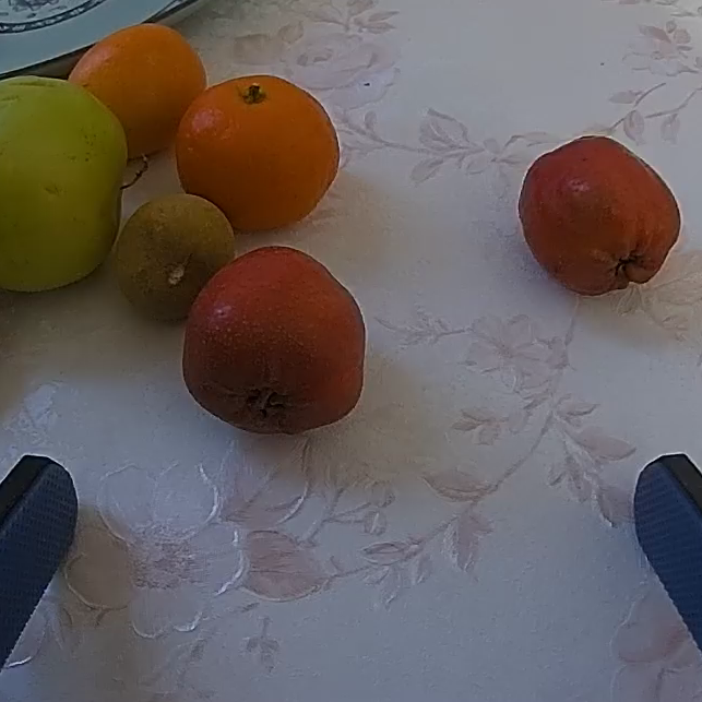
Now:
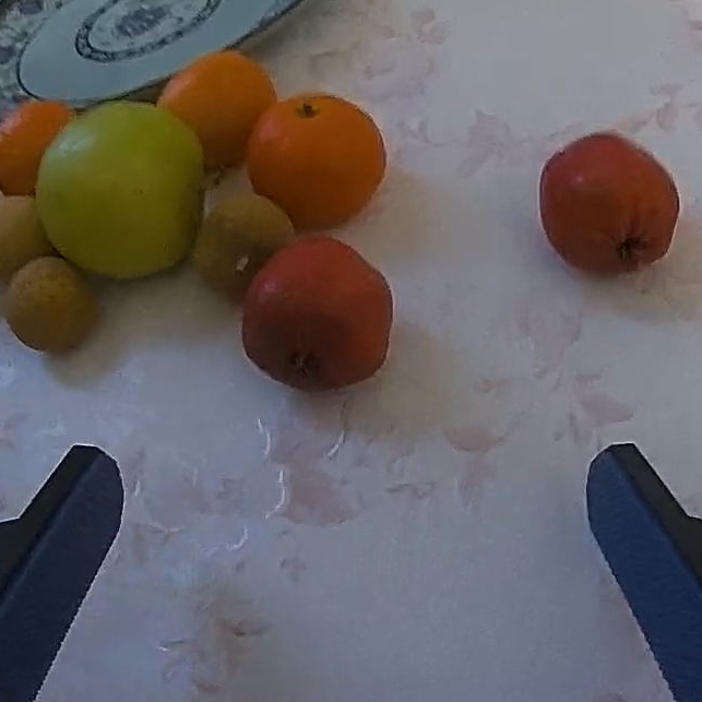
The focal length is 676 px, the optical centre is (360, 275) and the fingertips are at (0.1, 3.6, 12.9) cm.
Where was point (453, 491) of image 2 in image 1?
[444, 549]
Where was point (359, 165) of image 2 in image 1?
[311, 161]
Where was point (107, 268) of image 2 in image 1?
[8, 277]
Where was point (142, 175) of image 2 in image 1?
[57, 165]
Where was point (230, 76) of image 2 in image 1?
[156, 54]
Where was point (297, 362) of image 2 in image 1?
[259, 401]
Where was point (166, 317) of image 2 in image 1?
[80, 340]
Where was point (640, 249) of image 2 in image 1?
[637, 266]
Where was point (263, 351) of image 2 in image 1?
[212, 385]
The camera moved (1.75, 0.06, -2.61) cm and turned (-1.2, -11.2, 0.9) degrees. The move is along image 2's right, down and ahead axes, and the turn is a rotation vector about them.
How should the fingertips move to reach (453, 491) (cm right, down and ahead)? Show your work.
In image 1: (444, 549)
Lens distortion: significant, but it mostly cancels in the depth
Corrected for the turn = (444, 549) rotated by (1.2, 11.2, -0.9) degrees = (586, 542)
Disparity in x = 586 − 453 = 133 px
Pixels from centre = 586 − 360 = 226 px
Depth = (focal length × move right − pixels from centre × move ahead) / disparity = (676 × 1.75 − 226 × (-2.61)) / 133 = (1183 − (-589.86)) / 133 = 1772.86 / 133 = 13.3 cm
Right of the camera ≈ 1.9 cm
Down from the camera ≈ 4.4 cm
Offset = (right, down, depth) − fingertips = (1.9, 4.4, 13.3) − (0.1, 3.6, 12.9) = (1.8, 0.8, 0.4) cm
Between the fingers? yes
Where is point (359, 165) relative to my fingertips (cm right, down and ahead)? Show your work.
In image 1: (311, 161)
Lens distortion: small
Corrected for the turn = (311, 161) rotated by (1.2, 11.2, -0.9) degrees = (442, 146)
Disparity in x = 442 − 359 = 83 px
Pixels from centre = 442 − 360 = 82 px
Depth = (focal length × move right − pixels from centre × move ahead) / disparity = (676 × 1.75 − 82 × (-2.61)) / 83 = (1183 − (-214.02)) / 83 = 1397.02 / 83 = 16.8 cm
Right of the camera = (x − centre x) × depth / focal length = (359 − 360) × 16.8 / 676 = 0.0 cm
Down from the camera = (y − centre y) × depth / focal length = (165 − 275) × 16.8 / 676 = -2.7 cm
Offset = (right, down, depth) − fingertips = (0.0, -2.7, 16.8) − (0.1, 3.6, 12.9) = (-0.1, -6.3, 3.9) cm
Between the fingers? no
